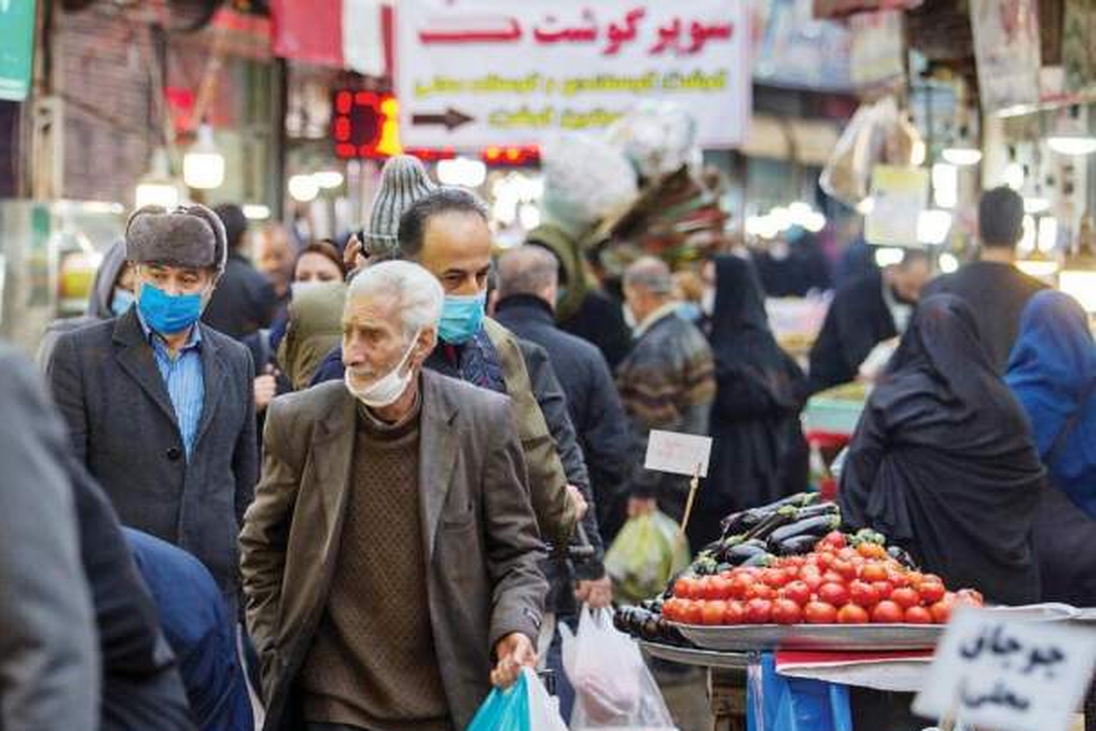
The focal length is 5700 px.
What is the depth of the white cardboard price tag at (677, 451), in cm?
2007.8
